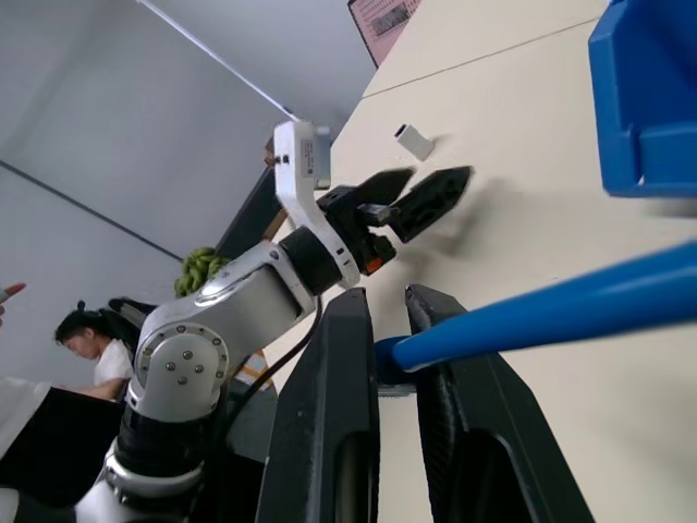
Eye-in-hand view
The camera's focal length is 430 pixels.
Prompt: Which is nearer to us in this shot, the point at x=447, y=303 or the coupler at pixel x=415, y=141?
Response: point at x=447, y=303

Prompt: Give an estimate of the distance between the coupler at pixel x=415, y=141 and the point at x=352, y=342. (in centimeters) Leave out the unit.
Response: 34.2

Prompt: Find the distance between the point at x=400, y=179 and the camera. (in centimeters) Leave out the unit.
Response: 32.1

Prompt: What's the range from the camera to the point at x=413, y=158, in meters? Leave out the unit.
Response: 0.415

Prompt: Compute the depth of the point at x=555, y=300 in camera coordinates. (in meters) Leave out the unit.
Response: 0.043

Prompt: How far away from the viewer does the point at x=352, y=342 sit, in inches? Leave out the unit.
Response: 2.8

